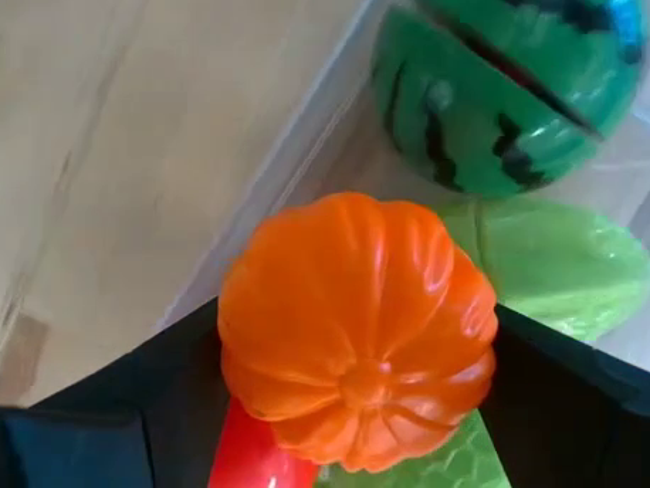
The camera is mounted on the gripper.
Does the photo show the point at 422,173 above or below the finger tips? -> The point at 422,173 appears above the finger tips in the photo.
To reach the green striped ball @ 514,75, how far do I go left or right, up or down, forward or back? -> Travel 3.3 centimetres right, 5.3 centimetres up and 0.7 centimetres forward.
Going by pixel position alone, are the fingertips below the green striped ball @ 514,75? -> Yes.
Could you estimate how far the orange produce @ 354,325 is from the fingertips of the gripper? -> 3.6 centimetres.
